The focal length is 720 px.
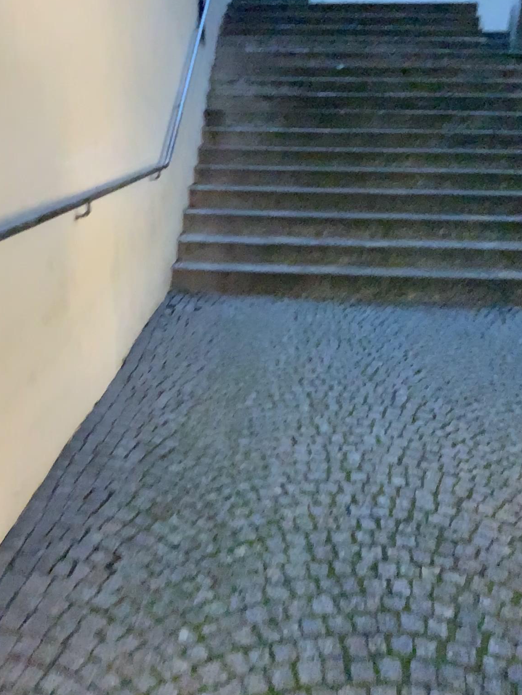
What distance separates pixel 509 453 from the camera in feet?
8.62

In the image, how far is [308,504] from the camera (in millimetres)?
2275

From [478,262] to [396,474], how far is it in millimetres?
2824

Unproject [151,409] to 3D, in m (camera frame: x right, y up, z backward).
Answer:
(-0.43, -0.24, -2.88)

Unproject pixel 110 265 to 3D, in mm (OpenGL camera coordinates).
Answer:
(-625, 339, -2997)

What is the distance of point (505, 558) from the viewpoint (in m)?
2.02

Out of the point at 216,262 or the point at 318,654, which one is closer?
the point at 318,654

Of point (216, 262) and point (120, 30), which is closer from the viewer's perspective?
point (120, 30)

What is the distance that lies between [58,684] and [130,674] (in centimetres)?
15

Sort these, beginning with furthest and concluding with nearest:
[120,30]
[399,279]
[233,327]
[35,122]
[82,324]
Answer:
[399,279] > [233,327] > [120,30] > [82,324] > [35,122]

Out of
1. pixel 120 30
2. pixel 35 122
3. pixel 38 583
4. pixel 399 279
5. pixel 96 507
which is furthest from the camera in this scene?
pixel 399 279

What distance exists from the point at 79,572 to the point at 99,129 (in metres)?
1.62

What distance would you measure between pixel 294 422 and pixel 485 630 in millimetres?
1217

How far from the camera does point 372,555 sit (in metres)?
2.03

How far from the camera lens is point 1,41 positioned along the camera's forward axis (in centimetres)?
178

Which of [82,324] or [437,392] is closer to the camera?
[82,324]

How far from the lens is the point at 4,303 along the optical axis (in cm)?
189

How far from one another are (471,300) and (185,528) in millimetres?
2956

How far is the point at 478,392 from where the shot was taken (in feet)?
10.4

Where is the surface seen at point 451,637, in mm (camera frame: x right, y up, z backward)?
(445, -676, -1727)

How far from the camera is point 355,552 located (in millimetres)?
2046

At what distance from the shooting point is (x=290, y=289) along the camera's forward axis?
15.2 feet

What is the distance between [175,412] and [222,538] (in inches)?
34.5
